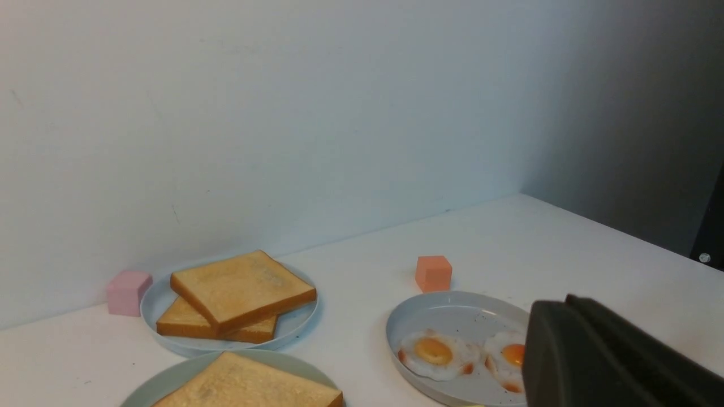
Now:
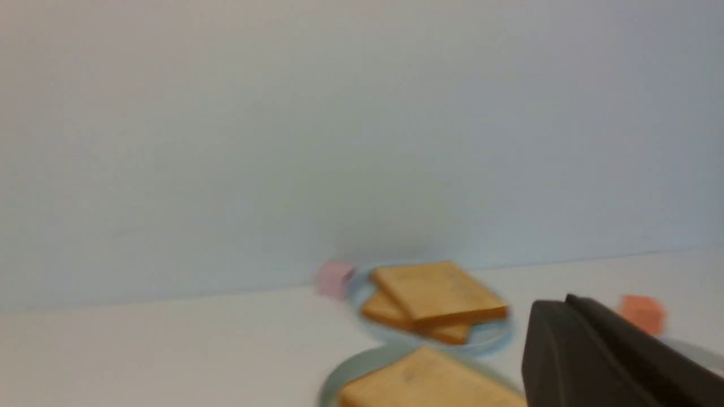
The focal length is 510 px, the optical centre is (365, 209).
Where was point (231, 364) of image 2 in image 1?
out of view
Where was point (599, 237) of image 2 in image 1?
[398, 206]
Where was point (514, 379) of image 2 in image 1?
[320, 362]
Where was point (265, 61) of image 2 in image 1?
out of view
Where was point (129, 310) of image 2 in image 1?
out of view
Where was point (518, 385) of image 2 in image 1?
[324, 368]
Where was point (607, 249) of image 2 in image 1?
[406, 215]
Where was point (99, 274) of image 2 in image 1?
out of view
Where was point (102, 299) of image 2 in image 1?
out of view
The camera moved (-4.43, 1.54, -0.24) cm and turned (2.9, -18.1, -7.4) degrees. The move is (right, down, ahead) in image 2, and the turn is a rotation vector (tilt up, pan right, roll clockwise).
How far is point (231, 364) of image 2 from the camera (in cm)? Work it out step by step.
In image 1: out of view, so can't triangulate
Depth ≈ 42.6 cm
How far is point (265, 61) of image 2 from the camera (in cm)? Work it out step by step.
In image 1: out of view, so can't triangulate
Depth ≈ 51.2 cm
